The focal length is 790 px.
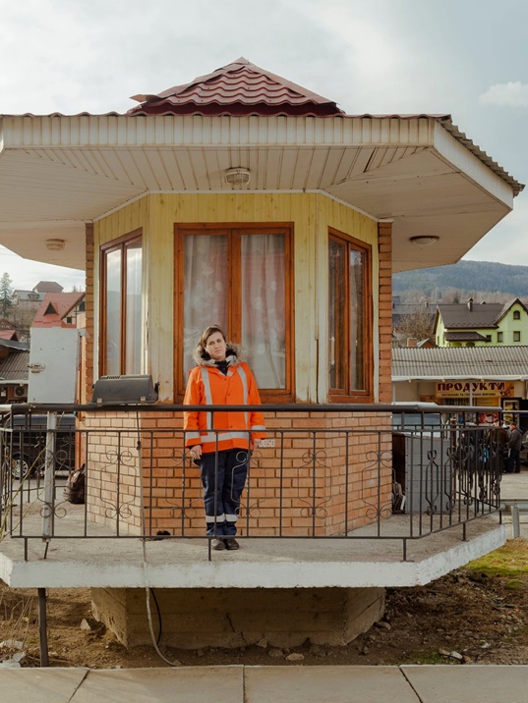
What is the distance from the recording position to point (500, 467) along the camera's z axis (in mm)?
8001

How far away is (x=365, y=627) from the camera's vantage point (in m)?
7.09

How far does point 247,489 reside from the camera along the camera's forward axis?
20.8 feet

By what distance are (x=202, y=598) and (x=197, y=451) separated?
1514 mm

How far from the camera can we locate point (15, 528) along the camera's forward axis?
22.0ft

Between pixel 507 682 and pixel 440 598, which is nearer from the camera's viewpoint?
pixel 507 682

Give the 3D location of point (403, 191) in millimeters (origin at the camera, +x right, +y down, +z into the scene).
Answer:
(1269, -1450, 7370)

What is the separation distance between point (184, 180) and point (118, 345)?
1803mm

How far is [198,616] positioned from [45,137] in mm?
4023

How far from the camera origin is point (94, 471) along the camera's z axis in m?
7.57

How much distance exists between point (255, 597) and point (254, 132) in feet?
12.3

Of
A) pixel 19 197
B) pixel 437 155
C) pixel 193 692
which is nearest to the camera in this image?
pixel 193 692

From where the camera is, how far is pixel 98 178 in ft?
22.3

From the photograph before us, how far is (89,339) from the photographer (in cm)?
874

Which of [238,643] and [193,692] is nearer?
[193,692]

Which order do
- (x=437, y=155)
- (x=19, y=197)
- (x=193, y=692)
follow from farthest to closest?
1. (x=19, y=197)
2. (x=437, y=155)
3. (x=193, y=692)

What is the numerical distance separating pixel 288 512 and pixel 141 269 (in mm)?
2564

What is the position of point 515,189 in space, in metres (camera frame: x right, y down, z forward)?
(2.39, -1.54, 7.74)

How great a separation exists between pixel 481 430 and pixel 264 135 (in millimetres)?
3335

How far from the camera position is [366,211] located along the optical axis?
7971 millimetres

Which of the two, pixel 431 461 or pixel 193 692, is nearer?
pixel 193 692

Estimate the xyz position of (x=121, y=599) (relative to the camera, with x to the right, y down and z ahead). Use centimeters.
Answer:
(-124, 215, 669)

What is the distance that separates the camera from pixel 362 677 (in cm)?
565
